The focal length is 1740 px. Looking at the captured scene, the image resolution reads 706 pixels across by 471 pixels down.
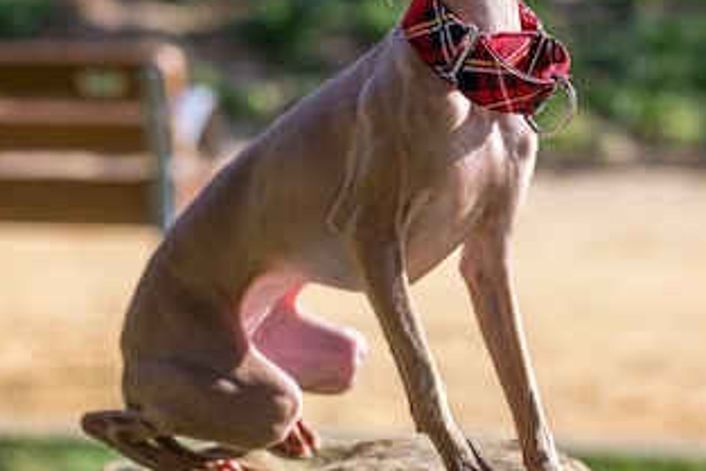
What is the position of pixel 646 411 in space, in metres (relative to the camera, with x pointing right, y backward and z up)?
(0.99, -6.00, -0.60)

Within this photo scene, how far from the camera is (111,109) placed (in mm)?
6185

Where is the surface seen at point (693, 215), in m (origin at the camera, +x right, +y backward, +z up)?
(1.68, -8.73, 0.10)

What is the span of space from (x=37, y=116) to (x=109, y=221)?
0.49 metres

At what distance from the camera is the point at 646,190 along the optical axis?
9.26 m

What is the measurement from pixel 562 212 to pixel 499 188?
6.16m

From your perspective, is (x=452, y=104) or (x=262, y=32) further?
(x=262, y=32)

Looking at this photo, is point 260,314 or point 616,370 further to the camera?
point 616,370

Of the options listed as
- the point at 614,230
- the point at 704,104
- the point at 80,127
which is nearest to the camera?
the point at 80,127

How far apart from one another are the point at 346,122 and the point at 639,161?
7278 mm

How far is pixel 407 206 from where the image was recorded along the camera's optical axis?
2.56 metres

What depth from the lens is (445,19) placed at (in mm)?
2545

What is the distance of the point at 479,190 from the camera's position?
2617 mm

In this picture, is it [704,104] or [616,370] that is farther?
[704,104]

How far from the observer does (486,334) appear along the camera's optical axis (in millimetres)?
2708

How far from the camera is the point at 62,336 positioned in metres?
6.76

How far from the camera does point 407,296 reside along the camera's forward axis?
2.56 m

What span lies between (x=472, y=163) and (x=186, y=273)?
1.85 feet

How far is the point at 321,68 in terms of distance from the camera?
10.9 m

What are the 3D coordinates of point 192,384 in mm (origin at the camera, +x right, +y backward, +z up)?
(-257, -2790, -239)

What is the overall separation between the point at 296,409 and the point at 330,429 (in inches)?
109

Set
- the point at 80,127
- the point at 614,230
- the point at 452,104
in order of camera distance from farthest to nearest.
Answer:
the point at 614,230 > the point at 80,127 > the point at 452,104

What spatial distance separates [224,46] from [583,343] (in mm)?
5166
